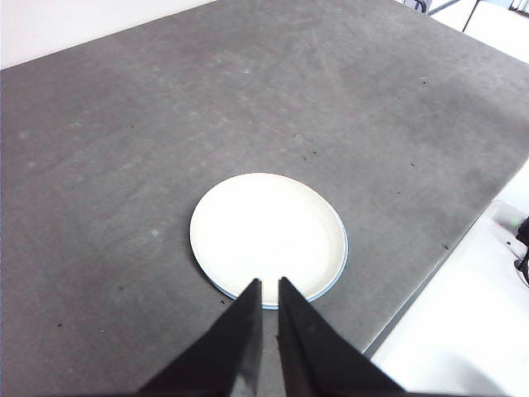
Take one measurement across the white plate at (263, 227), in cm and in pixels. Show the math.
True size ≈ 21.4 cm
Edge pixels: (193, 216), (344, 265)
Size in pixels = √((344 - 193)² + (265 - 216)²) = 159 px
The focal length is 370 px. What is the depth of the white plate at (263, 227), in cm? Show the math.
Depth = focal length · true size / size in pixels = 370 · 21.4 / 159 = 49.8 cm
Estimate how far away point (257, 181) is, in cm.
56.0
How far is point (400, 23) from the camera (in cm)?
94.9
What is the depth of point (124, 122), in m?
0.636
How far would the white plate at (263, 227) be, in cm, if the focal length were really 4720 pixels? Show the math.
Depth = focal length · true size / size in pixels = 4720 · 21.4 / 159 = 635.3 cm
